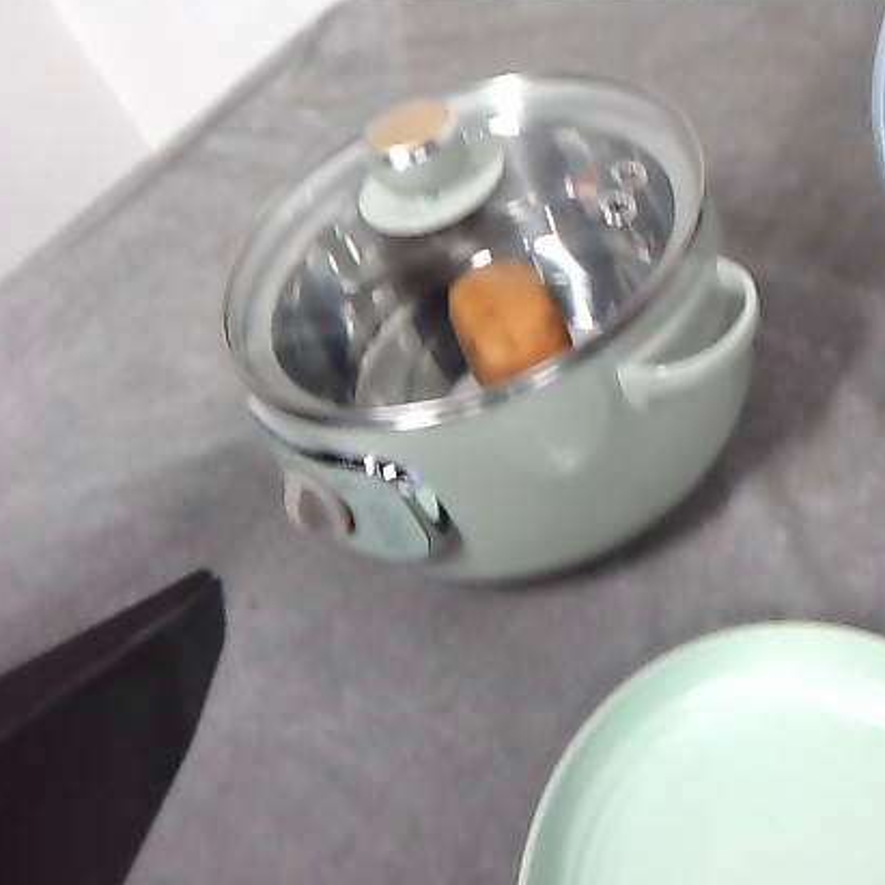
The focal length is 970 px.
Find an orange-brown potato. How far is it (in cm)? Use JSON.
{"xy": [502, 313], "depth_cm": 47.1}
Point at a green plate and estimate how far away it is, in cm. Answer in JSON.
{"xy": [780, 750], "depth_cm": 38.7}
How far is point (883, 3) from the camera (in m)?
0.760
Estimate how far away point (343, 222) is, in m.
0.500
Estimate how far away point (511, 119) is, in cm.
52.1
